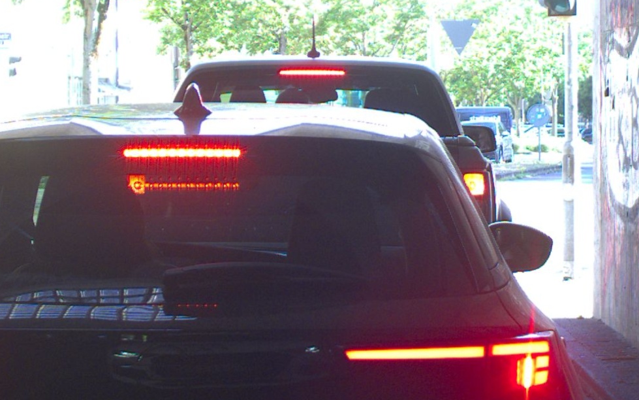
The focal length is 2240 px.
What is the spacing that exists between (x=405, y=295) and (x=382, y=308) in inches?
4.8

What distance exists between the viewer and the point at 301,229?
4683 mm

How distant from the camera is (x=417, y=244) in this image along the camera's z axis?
469 cm

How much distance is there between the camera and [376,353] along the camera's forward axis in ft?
14.1

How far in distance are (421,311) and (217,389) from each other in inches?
18.8

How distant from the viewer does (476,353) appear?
4402 millimetres

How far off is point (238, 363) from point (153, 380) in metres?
0.20

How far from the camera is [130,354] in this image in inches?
169

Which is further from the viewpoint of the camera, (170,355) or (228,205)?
(228,205)

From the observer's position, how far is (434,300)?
14.7ft

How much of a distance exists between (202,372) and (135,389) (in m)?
0.13

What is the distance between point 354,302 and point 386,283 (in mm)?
156

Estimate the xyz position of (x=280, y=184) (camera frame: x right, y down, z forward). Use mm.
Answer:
(-84, -34, 4849)

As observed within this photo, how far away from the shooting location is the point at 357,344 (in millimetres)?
4378

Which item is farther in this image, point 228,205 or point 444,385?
point 228,205

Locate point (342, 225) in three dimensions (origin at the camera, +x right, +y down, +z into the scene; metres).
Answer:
(0.05, 0.05, 4.72)

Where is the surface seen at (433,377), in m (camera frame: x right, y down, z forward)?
(0.22, 0.35, 4.42)

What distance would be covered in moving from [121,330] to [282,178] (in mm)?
534

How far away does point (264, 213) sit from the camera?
4.70 m

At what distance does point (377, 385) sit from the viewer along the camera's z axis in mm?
4277

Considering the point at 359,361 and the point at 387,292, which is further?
the point at 387,292
